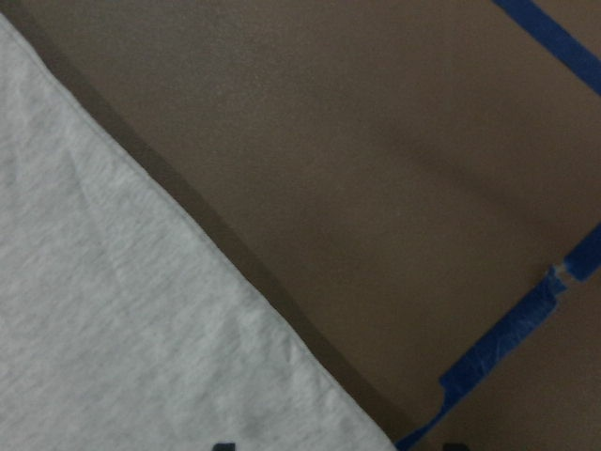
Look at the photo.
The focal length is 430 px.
Depth to point x=410, y=353, please. Answer in centimeters. Use a full sentence.
Answer: The estimated depth of point x=410, y=353 from the camera is 15.3 centimeters.
what's the real distance point x=30, y=370 to point x=19, y=128
Answer in centimeters. Use a full sentence.
Answer: The direct distance between point x=30, y=370 and point x=19, y=128 works out to 9.8 centimeters.
Point x=349, y=432 — depth (centimeters)? Use a full sentence.
Answer: From the viewpoint of this photo, point x=349, y=432 is 14.7 centimeters away.
Estimate the distance that separates point x=467, y=423 and point x=410, y=353. Answer in centimeters. Use a full sentence.
Answer: The direct distance between point x=467, y=423 and point x=410, y=353 works out to 2.9 centimeters.
Which is closer to the camera if you compare point x=155, y=78 and point x=467, y=423? Use a full sentence.
Answer: The nearer to the camera, of point x=155, y=78 and point x=467, y=423, is point x=467, y=423.
Distance of point x=85, y=342 from the lens (centimeters)? Use a full sentence.
Answer: Measured from the camera, point x=85, y=342 is 16.5 centimeters away.
Along the viewing direction, how far away is point x=19, y=128 (centimeters)? Use a full sentence.
Answer: Point x=19, y=128 is at a depth of 17.9 centimeters.
